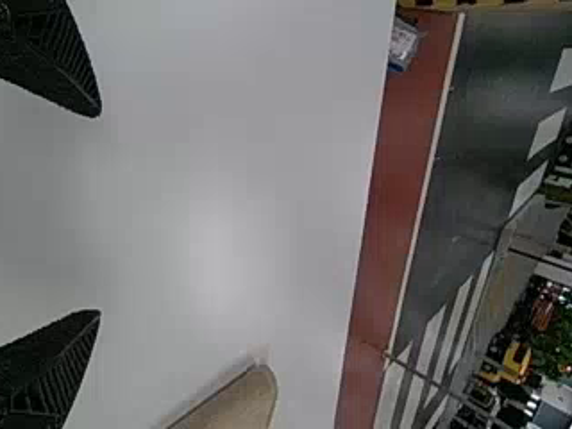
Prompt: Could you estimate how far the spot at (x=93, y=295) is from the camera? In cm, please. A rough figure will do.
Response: 27 cm from the camera.

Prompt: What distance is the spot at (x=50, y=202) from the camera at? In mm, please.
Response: It's roughly 231 mm from the lens.

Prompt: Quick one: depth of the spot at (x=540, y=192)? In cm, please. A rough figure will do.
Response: About 778 cm.

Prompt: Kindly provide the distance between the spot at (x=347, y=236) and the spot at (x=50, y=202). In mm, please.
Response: approx 387 mm

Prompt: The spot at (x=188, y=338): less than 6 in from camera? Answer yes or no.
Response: no

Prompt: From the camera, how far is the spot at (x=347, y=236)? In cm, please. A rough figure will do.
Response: 54 cm or so.

